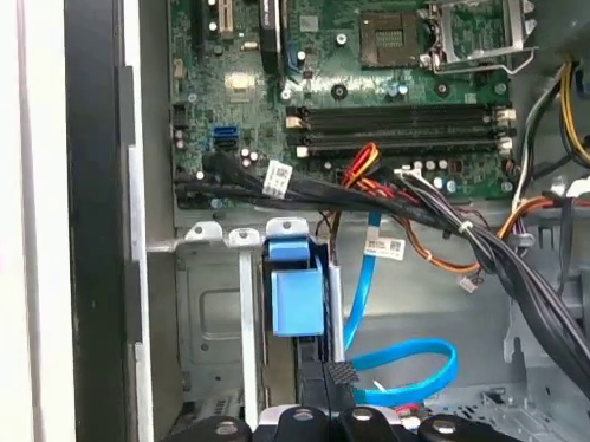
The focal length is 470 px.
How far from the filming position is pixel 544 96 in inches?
13.02

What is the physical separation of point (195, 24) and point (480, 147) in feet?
0.72

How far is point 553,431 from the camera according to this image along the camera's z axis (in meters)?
0.30

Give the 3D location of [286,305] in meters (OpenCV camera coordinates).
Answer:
(-0.003, 0.035, 0.195)

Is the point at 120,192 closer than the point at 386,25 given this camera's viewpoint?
Yes

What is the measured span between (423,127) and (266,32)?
131mm

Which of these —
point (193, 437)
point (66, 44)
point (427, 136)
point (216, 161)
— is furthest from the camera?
point (427, 136)

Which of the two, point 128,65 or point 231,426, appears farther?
point 128,65

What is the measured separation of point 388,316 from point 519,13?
233 mm

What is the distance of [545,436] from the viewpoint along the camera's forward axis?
11.38 inches

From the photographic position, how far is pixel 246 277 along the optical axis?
0.647 feet

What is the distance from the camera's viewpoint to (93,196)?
0.576ft

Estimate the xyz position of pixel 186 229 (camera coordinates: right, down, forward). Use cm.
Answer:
(-7.9, 0.6, 34.3)

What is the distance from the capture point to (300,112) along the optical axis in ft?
1.06

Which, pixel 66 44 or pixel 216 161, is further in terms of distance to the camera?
pixel 216 161

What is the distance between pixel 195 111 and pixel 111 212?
17.3cm

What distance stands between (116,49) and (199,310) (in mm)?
213

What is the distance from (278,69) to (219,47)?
0.201 feet

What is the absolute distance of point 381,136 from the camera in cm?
32.6

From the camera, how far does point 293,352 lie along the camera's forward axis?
19.9cm

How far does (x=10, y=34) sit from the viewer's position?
34.7cm

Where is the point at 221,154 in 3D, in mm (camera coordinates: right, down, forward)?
(-44, -41, 284)

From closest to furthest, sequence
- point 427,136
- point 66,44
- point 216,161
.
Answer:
point 66,44 < point 216,161 < point 427,136
